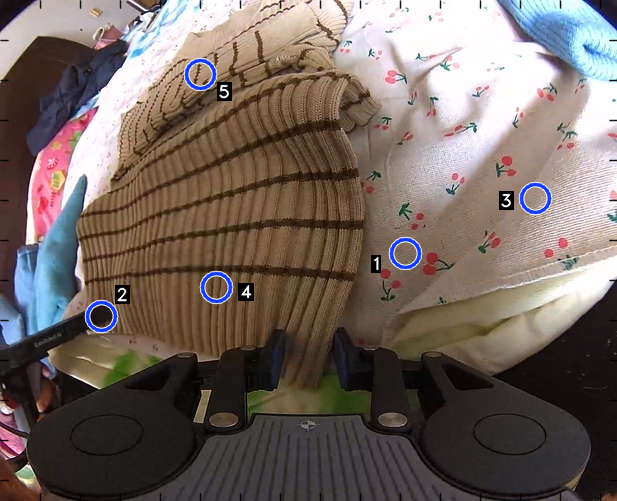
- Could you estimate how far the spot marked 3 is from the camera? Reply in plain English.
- Looking through the camera, the spot marked 3 is about 8.4 cm away.
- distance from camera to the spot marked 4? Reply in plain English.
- By my estimate, the spot marked 4 is 18.7 cm from the camera.
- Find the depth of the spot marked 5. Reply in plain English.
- The depth of the spot marked 5 is 23.9 cm.
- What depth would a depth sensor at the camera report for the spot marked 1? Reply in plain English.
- The camera sees the spot marked 1 at a depth of 14.0 cm.
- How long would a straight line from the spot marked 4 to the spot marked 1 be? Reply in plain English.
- The distance from the spot marked 4 to the spot marked 1 is 12.2 cm.
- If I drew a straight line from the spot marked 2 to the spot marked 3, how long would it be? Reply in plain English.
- From the spot marked 2 to the spot marked 3 it is 35.1 cm.
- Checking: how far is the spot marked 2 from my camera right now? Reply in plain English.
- The spot marked 2 appears at a camera distance of 24.1 cm.
